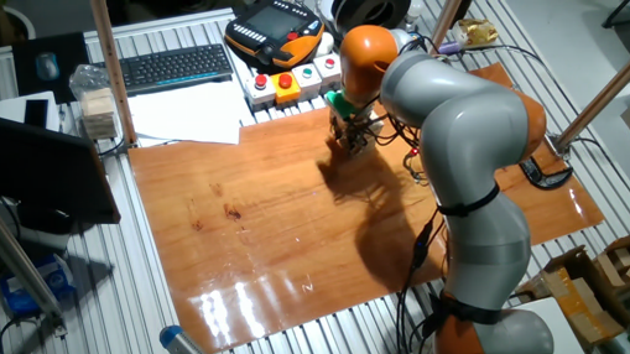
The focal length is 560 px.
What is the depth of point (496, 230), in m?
0.920
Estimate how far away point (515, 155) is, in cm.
91.3
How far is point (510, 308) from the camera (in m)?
1.017
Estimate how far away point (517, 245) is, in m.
0.932
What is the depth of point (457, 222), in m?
0.950
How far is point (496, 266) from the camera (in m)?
0.933
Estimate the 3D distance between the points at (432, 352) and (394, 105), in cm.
46.4
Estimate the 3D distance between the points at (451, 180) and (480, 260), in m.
0.149
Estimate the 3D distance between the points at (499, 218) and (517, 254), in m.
0.073
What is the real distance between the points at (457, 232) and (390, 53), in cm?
44.4
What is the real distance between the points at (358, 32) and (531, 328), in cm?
68.0
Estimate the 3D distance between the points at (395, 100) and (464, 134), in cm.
22.3
